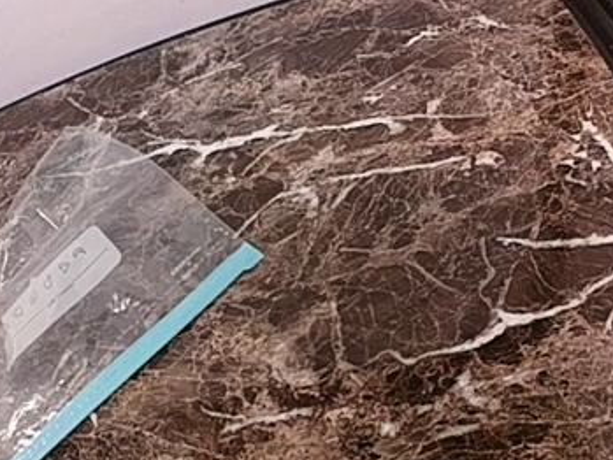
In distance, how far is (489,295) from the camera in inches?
11.71

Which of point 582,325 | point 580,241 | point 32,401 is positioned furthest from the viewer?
point 32,401

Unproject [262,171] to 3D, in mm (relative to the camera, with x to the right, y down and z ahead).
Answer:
(-28, -38, 385)

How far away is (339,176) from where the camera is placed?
14.37 inches

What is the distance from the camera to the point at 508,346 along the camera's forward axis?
0.918 feet

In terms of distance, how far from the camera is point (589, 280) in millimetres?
286

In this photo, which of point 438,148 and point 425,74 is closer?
point 438,148

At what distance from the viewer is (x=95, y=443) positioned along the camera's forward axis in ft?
1.02

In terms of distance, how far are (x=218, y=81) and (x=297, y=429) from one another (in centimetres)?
27.3

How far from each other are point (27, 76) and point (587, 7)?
1.649 feet

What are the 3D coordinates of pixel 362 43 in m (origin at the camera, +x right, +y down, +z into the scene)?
(0.041, -0.138, 0.429)

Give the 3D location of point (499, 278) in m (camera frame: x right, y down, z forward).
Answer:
(0.100, 0.025, 0.301)

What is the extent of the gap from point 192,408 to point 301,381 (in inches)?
2.42

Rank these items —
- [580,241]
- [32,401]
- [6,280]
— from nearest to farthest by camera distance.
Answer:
[580,241]
[32,401]
[6,280]

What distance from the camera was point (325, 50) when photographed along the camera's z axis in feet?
1.42

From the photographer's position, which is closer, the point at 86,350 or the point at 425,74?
the point at 86,350

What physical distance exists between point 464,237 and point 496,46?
15.8 centimetres

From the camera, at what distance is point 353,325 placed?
310 millimetres

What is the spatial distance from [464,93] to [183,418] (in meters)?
0.26

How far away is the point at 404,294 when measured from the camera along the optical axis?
311 mm

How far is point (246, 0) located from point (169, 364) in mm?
335

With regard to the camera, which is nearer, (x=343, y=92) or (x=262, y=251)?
(x=262, y=251)

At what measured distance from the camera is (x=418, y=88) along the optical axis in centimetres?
38.9
